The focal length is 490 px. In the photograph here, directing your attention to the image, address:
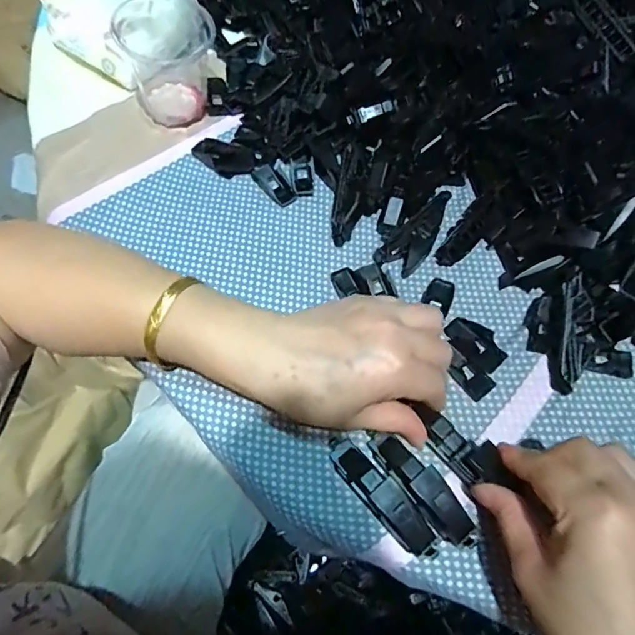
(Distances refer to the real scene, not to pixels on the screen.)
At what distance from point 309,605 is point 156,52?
2.747ft

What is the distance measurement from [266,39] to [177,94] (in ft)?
0.306

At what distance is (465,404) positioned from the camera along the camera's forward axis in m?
0.309

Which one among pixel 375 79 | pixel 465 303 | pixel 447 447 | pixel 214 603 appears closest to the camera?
pixel 447 447

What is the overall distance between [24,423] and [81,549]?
1.680 feet

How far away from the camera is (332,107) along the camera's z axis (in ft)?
1.262

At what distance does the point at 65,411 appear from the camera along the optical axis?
0.869 m

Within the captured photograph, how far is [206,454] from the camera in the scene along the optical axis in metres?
0.352

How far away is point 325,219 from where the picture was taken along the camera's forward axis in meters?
0.368

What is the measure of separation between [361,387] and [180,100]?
1.017 ft

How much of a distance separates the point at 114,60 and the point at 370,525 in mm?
406

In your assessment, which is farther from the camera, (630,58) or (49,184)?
(630,58)

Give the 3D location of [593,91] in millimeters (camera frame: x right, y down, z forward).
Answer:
(221, -181, 388)

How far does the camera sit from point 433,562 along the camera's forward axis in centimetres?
26.9

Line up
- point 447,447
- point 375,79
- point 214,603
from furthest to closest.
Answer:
point 214,603
point 375,79
point 447,447

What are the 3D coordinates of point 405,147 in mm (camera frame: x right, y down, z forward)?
(65, -125, 357)

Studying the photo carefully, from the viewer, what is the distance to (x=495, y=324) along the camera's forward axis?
1.092 feet

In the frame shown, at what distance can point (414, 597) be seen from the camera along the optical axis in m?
0.844

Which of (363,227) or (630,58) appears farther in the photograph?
(630,58)

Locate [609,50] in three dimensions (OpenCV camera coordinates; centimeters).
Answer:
(24.8, -22.6, 41.1)

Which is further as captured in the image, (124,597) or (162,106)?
(162,106)

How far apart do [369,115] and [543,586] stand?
31.4 cm

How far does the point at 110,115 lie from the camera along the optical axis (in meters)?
0.407
